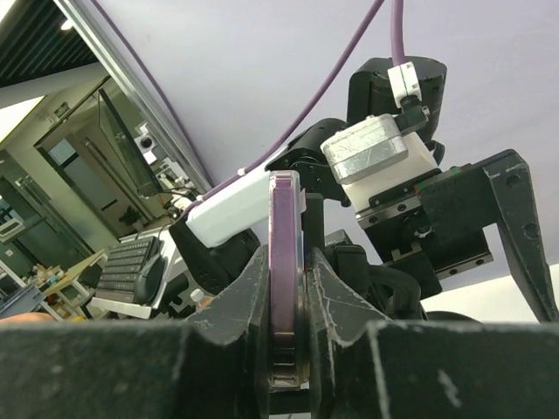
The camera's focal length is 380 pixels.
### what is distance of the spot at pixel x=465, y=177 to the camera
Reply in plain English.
I'd say 22.3 centimetres.

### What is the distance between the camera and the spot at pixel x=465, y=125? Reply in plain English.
I'd estimate 63.5 centimetres.

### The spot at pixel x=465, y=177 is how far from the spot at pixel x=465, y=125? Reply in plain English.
47.8 centimetres or so.

